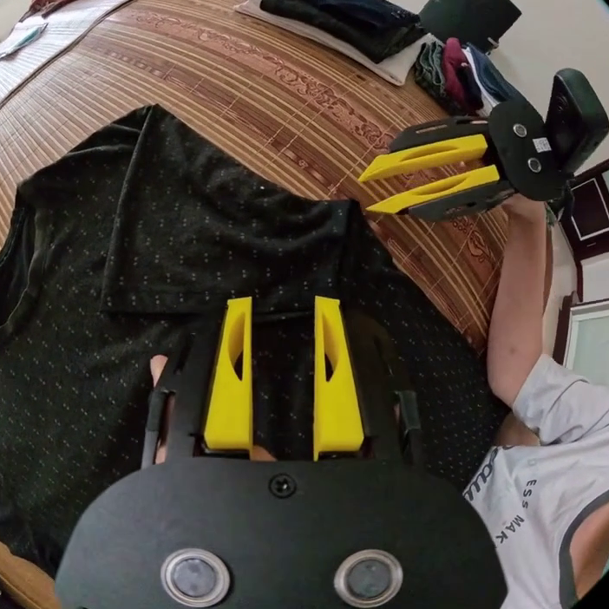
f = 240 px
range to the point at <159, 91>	21.0 cm
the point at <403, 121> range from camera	27.6 cm
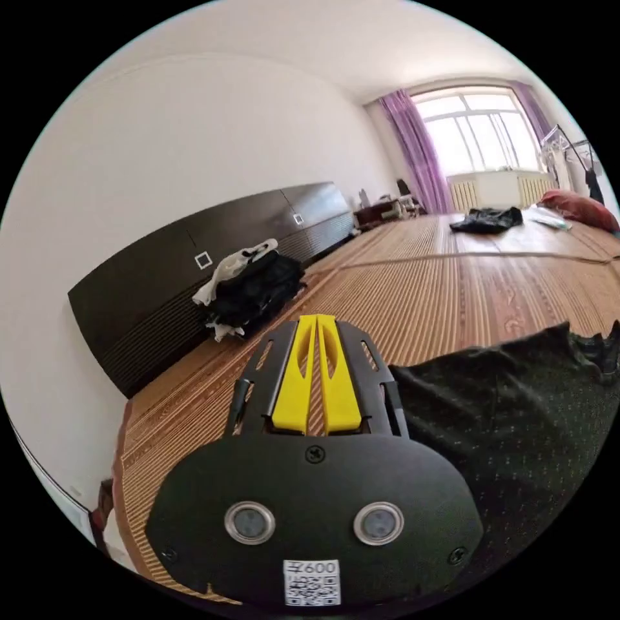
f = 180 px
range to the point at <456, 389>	18.5 cm
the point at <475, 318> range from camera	26.2 cm
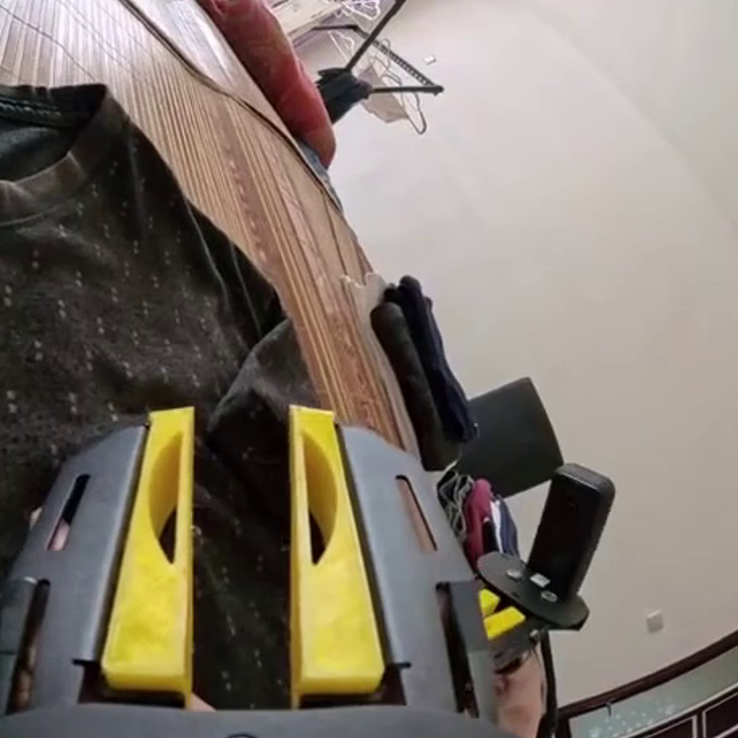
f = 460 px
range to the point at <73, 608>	5.6 cm
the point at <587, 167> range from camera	264.7 cm
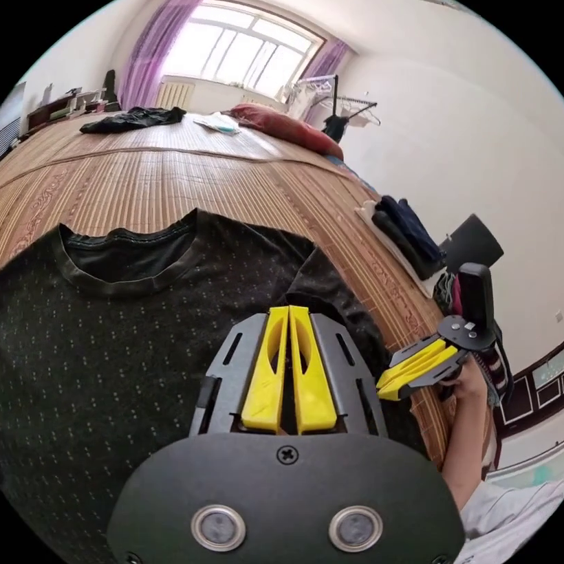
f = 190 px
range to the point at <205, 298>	20.7 cm
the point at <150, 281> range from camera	18.4 cm
